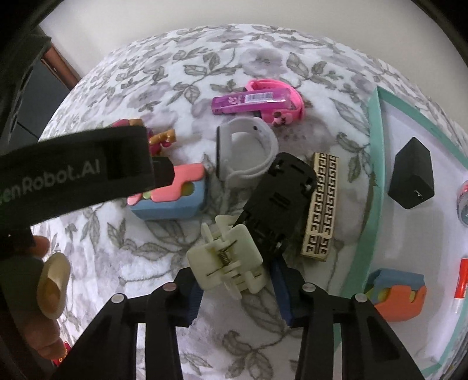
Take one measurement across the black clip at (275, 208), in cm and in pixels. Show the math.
True size ~ 3.4 cm
Endpoints: (251, 193), (298, 223)
Size in the image = sqrt((298 - 251)**2 + (223 - 193)**2) = 56 px
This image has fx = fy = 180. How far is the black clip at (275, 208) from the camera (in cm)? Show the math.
Distance = focal length * true size / size in the image = 180 * 3.4 / 56 = 10.9 cm
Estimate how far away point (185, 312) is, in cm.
6.4
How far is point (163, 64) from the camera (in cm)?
22.3
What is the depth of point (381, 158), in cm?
10.1
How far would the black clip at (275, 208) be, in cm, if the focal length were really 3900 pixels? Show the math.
Distance = focal length * true size / size in the image = 3900 * 3.4 / 56 = 236.8 cm
